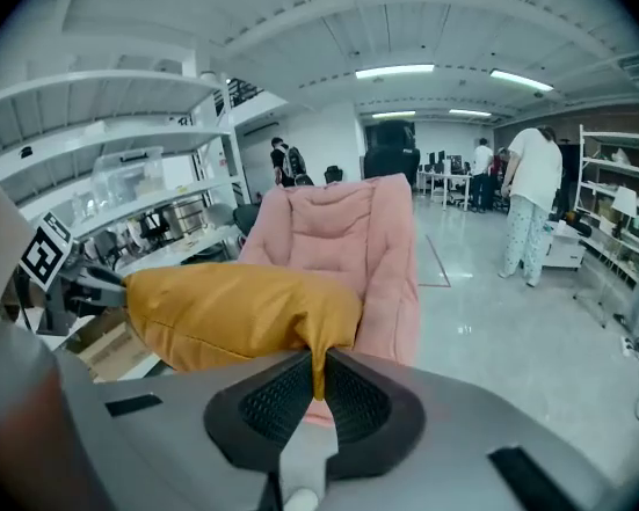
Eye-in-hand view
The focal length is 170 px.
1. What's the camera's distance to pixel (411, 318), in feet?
Approximately 1.1 feet
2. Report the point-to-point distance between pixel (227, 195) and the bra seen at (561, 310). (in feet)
I'd need a view that shows the bra, and this one doesn't.
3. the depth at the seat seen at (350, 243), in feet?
Approximately 2.2 feet
